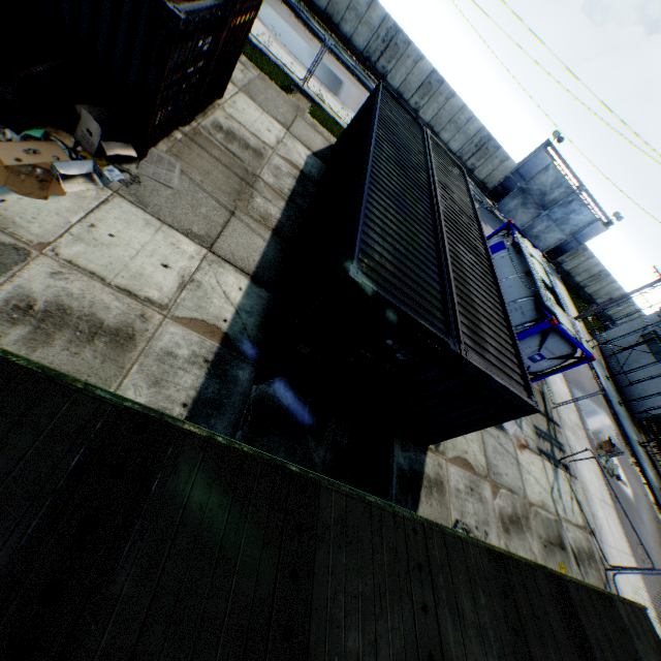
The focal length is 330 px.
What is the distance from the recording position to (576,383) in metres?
21.1

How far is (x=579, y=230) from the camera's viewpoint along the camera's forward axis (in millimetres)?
32656

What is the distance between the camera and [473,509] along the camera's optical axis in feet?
29.0

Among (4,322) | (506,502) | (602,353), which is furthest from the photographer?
(602,353)

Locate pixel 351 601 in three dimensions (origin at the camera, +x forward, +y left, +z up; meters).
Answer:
(2.08, -0.13, -1.71)

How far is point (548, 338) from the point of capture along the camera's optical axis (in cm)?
1229

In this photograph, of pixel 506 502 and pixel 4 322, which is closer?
pixel 4 322

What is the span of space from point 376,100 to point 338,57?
52.4ft

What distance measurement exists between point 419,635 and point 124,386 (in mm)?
4956

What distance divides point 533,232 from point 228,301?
36.1 m

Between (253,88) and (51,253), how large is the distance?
1099 cm

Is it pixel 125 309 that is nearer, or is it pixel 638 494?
pixel 125 309

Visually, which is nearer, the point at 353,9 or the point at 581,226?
the point at 353,9

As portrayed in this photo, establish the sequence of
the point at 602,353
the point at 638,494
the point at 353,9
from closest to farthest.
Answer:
1. the point at 638,494
2. the point at 353,9
3. the point at 602,353

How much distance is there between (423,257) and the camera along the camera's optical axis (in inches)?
293

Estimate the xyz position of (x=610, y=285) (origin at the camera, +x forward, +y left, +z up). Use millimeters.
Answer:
(37125, -31498, 5047)

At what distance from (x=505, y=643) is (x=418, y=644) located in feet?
3.42

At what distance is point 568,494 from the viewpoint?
12656 millimetres

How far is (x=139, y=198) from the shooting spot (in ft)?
23.1

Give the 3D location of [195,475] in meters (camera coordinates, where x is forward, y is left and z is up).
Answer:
(1.94, 0.79, -0.85)

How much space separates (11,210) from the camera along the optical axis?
5383mm

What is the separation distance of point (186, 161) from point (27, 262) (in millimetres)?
4762

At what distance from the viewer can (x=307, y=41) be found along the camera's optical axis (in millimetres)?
20734
